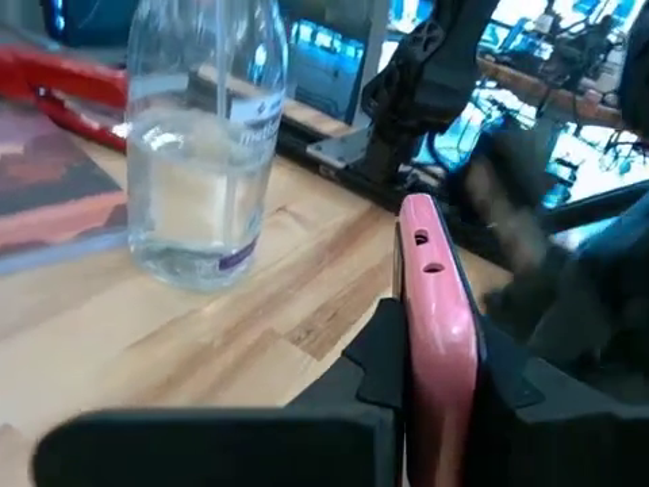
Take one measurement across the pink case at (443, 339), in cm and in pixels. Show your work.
Real size ≈ 1.2 cm
Opposite edges: (408, 341), (478, 338)
Size in pixels = √((478 − 408)² + (341 − 338)²) = 70 px
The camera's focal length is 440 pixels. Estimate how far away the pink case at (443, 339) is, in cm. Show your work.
Distance from the camera = focal length × real size / size in pixels = 440 × 1.2 / 70 = 7.5 cm
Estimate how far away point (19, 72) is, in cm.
39.8
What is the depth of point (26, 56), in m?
0.402
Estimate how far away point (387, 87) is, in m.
0.432
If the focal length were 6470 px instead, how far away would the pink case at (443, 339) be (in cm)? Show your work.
Distance from the camera = focal length × real size / size in pixels = 6470 × 1.2 / 70 = 110.9 cm
